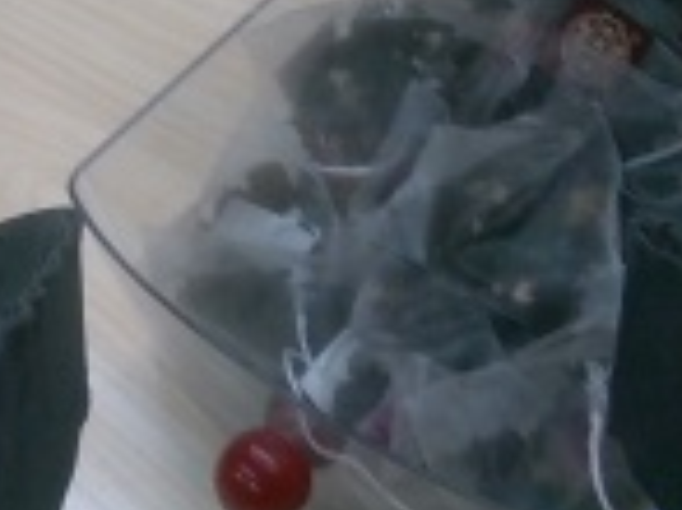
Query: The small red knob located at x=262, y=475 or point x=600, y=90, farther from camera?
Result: Point x=600, y=90
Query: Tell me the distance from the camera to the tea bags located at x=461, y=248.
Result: ~0.19m
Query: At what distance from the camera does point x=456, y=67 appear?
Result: ~0.22m
